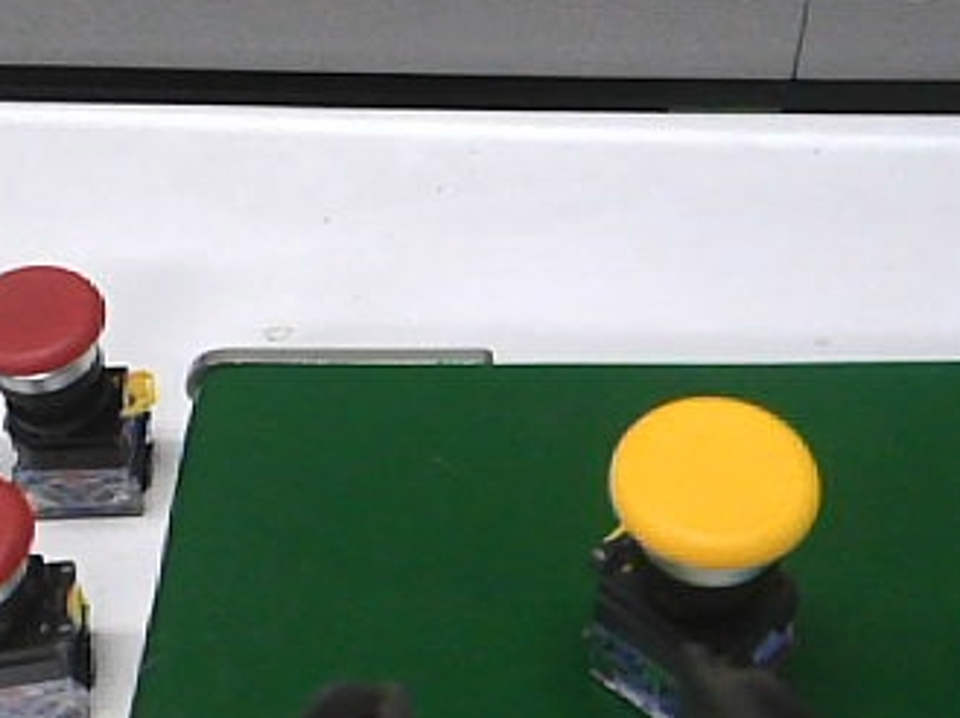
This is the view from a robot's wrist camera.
Question: Which horizontal direction in the image must a gripper holding the red button at pixel (x=30, y=322) go to deliver it to the yellow button at pixel (x=713, y=477), right or left?
Answer: right

Question: Using top-left origin pixel coordinates, which of the red button at pixel (x=30, y=322) or the yellow button at pixel (x=713, y=477) has the maximum vertical coordinate?
Answer: the yellow button

Question: Going sideways from the left border of the picture to the yellow button at pixel (x=713, y=477), would the path cross the red button at pixel (x=30, y=322)'s horizontal position?
Answer: yes

